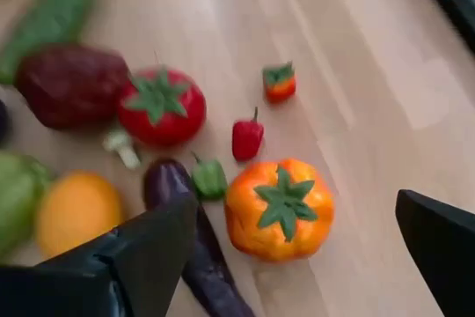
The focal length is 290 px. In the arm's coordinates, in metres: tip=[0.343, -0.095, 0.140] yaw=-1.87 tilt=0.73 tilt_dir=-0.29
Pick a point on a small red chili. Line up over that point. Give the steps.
Small red chili: at (246, 139)
Going straight down, the gripper lands at: (280, 234)
Offset right in the picture ≈ -0.026 m
Offset up in the picture ≈ 0.084 m
Picture right, in the arm's axes = (cos(yaw), sin(yaw)) = (cos(-1.87), sin(-1.87)) = (-0.295, -0.956)
Picture up, in the arm's axes = (-sin(yaw), cos(yaw)) = (0.956, -0.295)
Move = offset right × picture right + offset up × picture up = -0.026 × (-0.295, -0.956) + 0.084 × (0.956, -0.295) = (0.088, 0.000) m
Goal = tip + move = (0.343, -0.095) + (0.088, 0.000) = (0.431, -0.095) m
Distance to move = √(0.088² + 0.000²) = 0.088 m
Lined up before moving (within 0.02 m)? 0.088 ≥ 0.02, so no
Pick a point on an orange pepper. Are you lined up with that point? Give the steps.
Orange pepper: at (279, 209)
Going straight down, the gripper lands at: (280, 234)
Offset right in the picture ≈ 0.000 m
Offset up in the picture ≈ 0.017 m
Picture right, in the arm's axes = (cos(yaw), sin(yaw)) = (cos(-1.87), sin(-1.87)) = (-0.295, -0.956)
Picture up, in the arm's axes = (-sin(yaw), cos(yaw)) = (0.956, -0.295)
Move = offset right × picture right + offset up × picture up = 0.000 × (-0.295, -0.956) + 0.017 × (0.956, -0.295) = (0.016, -0.005) m
Goal = tip + move = (0.343, -0.095) + (0.016, -0.005) = (0.359, -0.100) m
Distance to move = √(0.016² + (-0.005)²) = 0.017 m
Lined up (within 0.02 m)? 0.017 < 0.02, so yes
